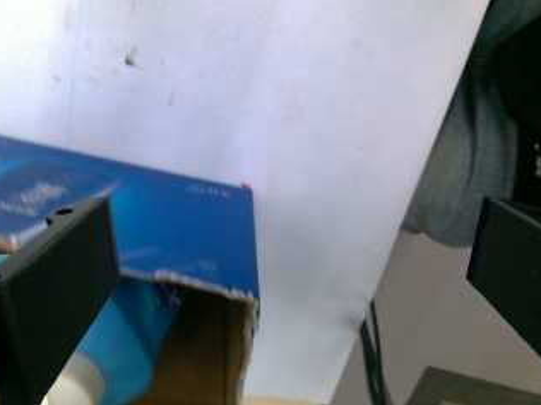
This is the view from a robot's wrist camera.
Need depth of pixel (x=312, y=318) from the camera. I need it in centimeters. Answer: 36.7
Report the point-to-point distance between pixel (x=257, y=205) and pixel (x=293, y=84). I need it in centimeters. Answer: 10.5
Depth of pixel (x=297, y=358) minus depth of pixel (x=321, y=144), in centimeters? Answer: 6.9
